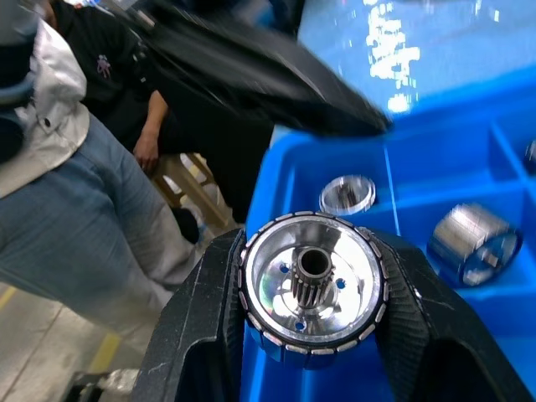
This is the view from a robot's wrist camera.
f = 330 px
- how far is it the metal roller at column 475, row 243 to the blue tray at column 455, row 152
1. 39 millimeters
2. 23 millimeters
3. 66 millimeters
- 3. 66 millimeters
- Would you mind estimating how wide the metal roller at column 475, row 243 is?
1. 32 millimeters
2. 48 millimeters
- 1. 32 millimeters
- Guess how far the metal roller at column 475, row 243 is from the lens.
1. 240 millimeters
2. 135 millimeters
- 2. 135 millimeters
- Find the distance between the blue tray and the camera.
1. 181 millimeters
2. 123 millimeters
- 1. 181 millimeters
